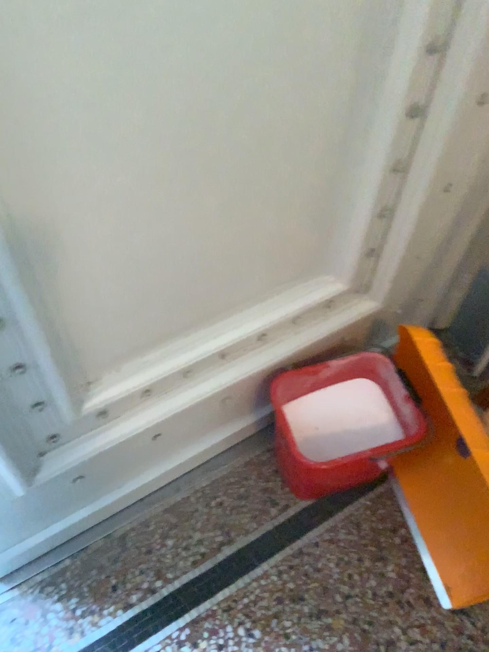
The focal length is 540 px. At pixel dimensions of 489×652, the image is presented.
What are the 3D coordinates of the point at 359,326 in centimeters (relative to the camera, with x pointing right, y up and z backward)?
(29, -2, -135)

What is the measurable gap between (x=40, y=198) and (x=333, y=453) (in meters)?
0.79

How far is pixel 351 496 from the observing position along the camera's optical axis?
129 centimetres

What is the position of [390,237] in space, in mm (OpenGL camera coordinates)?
(297, 167, -1097)

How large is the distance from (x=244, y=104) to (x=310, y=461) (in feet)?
2.34

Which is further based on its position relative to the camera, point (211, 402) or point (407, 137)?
point (211, 402)

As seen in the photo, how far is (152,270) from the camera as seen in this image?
32.0 inches

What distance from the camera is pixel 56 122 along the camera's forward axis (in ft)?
1.89

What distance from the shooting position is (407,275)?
1.28 meters

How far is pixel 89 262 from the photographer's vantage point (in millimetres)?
739

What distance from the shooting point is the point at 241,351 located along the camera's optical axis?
3.65 ft

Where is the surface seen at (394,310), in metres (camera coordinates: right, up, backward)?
(0.39, 0.02, -1.39)

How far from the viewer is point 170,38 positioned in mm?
578

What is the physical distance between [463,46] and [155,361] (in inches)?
27.7

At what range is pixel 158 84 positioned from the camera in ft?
1.98

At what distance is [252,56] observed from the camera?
0.64 m

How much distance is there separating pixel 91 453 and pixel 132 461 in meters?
0.15

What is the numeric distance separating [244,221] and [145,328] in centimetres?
24

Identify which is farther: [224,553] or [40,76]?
[224,553]

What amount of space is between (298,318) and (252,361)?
13cm

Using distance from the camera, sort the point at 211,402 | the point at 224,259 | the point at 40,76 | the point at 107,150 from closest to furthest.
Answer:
the point at 40,76
the point at 107,150
the point at 224,259
the point at 211,402

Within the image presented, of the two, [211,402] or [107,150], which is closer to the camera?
[107,150]

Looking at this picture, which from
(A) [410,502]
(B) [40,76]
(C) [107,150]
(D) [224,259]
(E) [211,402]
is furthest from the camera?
(A) [410,502]
